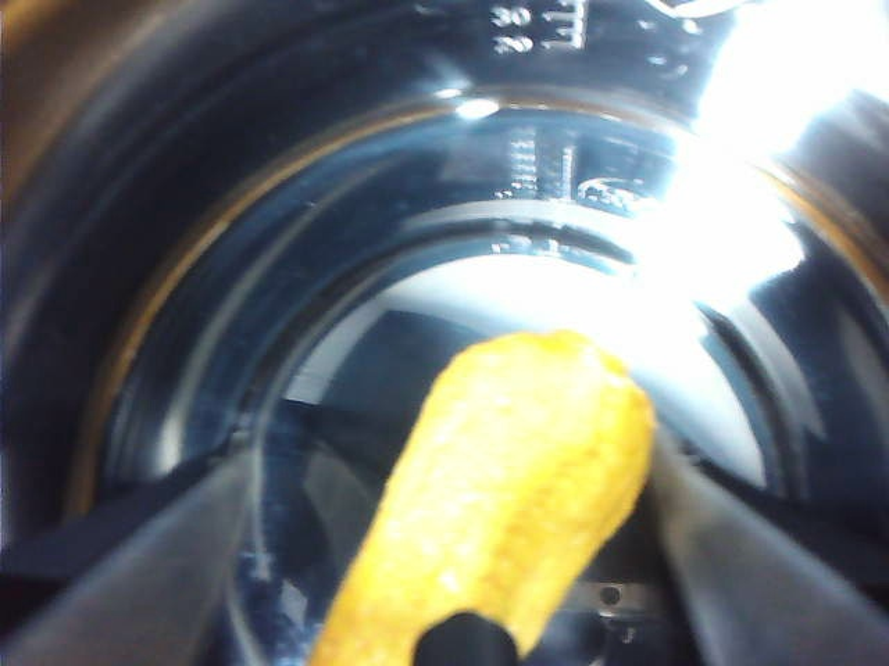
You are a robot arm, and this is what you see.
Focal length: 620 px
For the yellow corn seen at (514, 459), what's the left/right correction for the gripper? right by 0.010 metres
